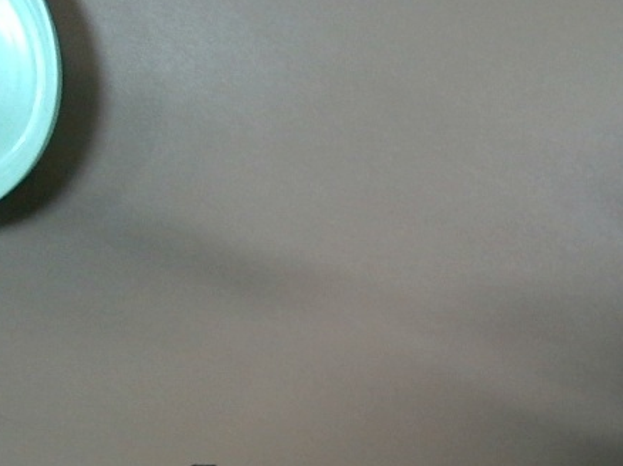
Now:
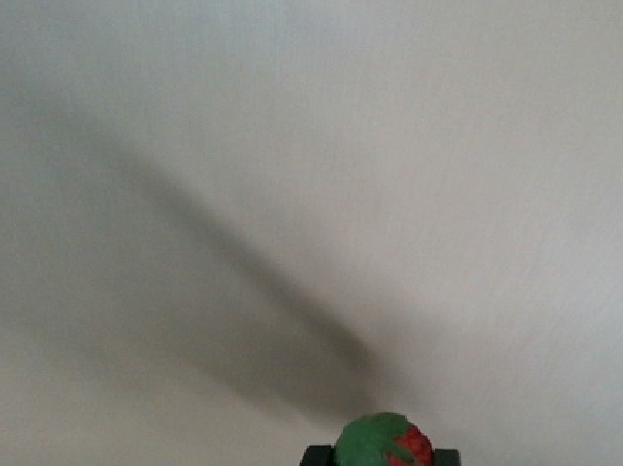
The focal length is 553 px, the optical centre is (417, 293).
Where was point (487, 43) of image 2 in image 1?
[491, 136]
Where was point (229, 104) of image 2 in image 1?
[383, 208]
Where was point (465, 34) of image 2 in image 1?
[480, 136]
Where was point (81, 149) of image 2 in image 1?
[323, 254]
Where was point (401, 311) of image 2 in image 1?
[495, 275]
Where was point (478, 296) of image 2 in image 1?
[529, 254]
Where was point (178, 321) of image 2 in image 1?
[390, 318]
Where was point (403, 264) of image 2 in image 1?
[488, 252]
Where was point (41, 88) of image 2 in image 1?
[298, 233]
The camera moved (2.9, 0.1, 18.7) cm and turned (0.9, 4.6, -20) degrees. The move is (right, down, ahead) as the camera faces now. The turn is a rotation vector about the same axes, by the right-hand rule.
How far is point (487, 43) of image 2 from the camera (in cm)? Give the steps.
In image 1: (491, 136)
Lens distortion: small
With the camera's turn undone = (491, 136) rotated by (-0.9, -4.6, 20) degrees = (494, 173)
Parallax in y = 173 − 43 = 130 px
Pixels from centre = 173 − 293 = -120 px
Depth = (focal length × move down − pixels from centre × move ahead) / parallax = (553 × 0.1 − (-120) × 18.7) / 130 = (55.3 − (-2244)) / 130 = 2299.3 / 130 = 17.7 cm
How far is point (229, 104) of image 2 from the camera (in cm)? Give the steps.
In image 1: (383, 208)
Lens distortion: small
With the camera's turn undone = (383, 208) rotated by (-0.9, -4.6, 20) degrees = (369, 202)
Parallax in x = 369 − 229 = 140 px
Pixels from centre = 369 − 417 = -48 px
Depth = (focal length × move right − pixels from centre × move ahead) / parallax = (553 × 2.9 − (-48) × 18.7) / 140 = (1603.7 − (-897.6)) / 140 = 2501.3 / 140 = 17.9 cm
